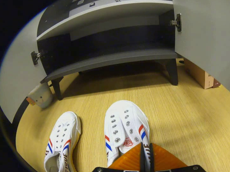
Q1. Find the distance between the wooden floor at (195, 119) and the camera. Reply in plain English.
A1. Depth: 18.0 cm.

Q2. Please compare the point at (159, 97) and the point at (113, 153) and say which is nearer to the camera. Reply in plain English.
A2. The point at (113, 153) is closer to the camera.

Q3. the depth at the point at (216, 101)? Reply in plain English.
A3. 19.4 cm, roughly.

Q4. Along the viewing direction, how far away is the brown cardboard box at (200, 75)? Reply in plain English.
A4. The depth is 26.3 cm.

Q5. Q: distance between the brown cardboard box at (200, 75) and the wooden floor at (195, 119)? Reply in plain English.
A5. I get 19.9 cm.

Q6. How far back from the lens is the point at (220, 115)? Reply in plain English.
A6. 15.1 cm.

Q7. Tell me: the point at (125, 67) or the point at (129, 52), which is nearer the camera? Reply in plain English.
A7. Pretty sure it's the point at (129, 52).

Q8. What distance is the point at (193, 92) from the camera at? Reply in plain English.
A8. Roughly 26.2 cm from the viewpoint.

